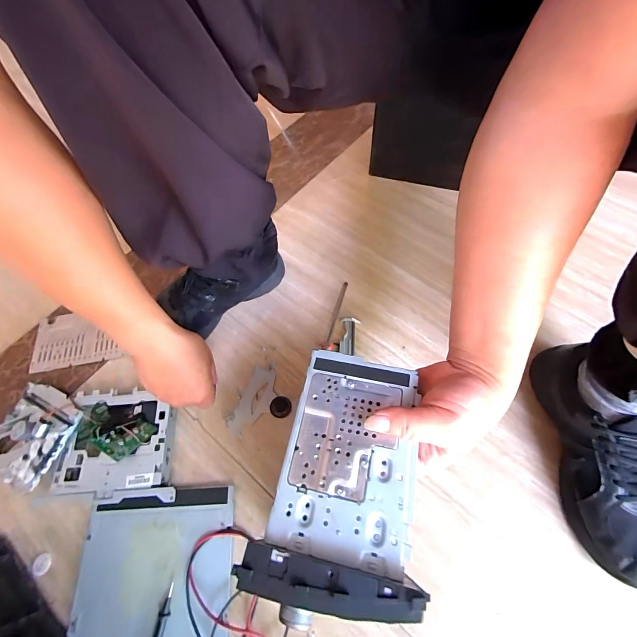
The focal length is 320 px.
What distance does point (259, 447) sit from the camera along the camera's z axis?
1.433 ft

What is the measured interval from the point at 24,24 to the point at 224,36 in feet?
0.31

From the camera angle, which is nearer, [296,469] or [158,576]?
[296,469]

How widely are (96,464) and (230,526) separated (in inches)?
7.38

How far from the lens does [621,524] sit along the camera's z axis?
34.1cm

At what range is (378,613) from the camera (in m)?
0.19

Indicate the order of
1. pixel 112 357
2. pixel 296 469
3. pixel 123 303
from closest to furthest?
pixel 296 469
pixel 123 303
pixel 112 357

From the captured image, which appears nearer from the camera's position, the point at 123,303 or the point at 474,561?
the point at 123,303

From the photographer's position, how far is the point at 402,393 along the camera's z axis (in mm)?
278

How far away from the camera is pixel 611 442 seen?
1.119 ft

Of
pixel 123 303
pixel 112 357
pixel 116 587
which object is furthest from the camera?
pixel 112 357

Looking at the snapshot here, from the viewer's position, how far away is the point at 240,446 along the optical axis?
438 millimetres

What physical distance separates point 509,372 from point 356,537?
17.2 cm

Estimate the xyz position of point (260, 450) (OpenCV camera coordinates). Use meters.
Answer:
(-0.078, 0.178, 0.435)

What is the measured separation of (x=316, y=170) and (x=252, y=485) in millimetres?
596

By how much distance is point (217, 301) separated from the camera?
1.539 feet

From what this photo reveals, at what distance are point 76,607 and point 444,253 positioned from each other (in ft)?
2.24

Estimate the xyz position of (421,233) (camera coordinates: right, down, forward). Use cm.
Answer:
(18.3, -15.0, 57.6)

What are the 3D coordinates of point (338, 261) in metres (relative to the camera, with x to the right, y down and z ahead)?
(0.035, -0.100, 0.562)

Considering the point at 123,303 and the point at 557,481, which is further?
the point at 557,481

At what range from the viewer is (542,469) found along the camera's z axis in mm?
413

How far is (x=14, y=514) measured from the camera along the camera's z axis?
41.3cm

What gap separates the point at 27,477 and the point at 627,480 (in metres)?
0.69
